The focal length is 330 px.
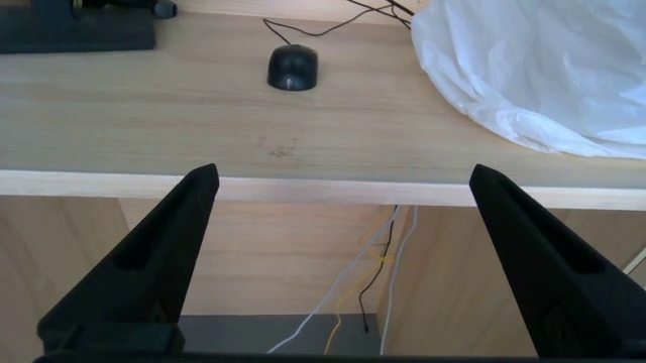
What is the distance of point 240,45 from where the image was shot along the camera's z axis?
383 millimetres

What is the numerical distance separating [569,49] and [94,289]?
10.72 inches

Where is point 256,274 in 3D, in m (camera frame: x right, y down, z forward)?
(-0.178, 0.244, 0.907)

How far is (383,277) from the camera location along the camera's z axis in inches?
34.88

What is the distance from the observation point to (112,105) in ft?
0.830

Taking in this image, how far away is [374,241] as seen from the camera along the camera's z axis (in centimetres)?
80.6

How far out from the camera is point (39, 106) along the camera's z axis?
24.7 centimetres

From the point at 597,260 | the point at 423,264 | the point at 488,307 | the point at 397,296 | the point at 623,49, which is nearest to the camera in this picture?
the point at 597,260

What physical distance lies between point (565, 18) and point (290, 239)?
694mm

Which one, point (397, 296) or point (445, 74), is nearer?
point (445, 74)

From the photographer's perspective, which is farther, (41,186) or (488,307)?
(488,307)

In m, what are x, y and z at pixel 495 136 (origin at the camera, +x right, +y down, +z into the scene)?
(0.135, -0.039, 0.253)

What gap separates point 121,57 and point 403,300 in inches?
29.04

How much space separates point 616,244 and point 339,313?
2.669 feet

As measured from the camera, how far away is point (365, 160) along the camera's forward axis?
0.710 ft

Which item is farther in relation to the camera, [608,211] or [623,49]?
[608,211]

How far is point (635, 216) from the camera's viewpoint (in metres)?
0.266

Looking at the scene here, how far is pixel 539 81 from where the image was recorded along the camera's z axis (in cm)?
23.2

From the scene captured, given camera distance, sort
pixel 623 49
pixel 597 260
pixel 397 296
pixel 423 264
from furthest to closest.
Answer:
pixel 397 296
pixel 423 264
pixel 623 49
pixel 597 260

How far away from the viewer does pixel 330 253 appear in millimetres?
852

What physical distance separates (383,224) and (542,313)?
2.303 ft

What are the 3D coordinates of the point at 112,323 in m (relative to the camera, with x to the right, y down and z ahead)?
(-0.041, 0.027, 0.064)

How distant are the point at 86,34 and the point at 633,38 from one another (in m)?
0.469
